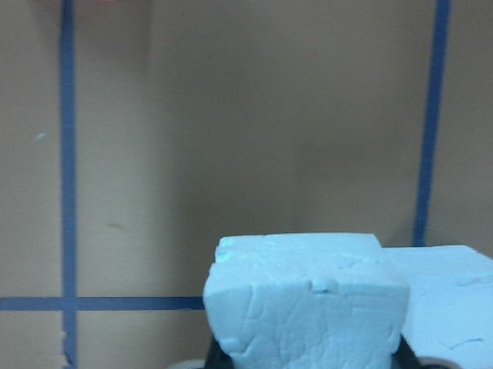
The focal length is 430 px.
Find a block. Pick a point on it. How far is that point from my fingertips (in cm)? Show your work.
Where the fingertips would meet: at (302, 335), depth ≈ 16.0 cm
Block: at (306, 307), depth ≈ 13.6 cm
Forward = object depth − fingertip depth = 13.6 − 16.0 = -2.4 cm
Right of the fingertips ≈ 0.0 cm
Down from the fingertips ≈ -1.8 cm
Straight-line distance = √(forward² + right² + down²) = √((-2.4)² + 0.0² + (-1.8)²) = 3.0 cm
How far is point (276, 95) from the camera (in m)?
0.29
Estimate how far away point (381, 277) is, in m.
0.14
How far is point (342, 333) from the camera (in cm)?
13.8
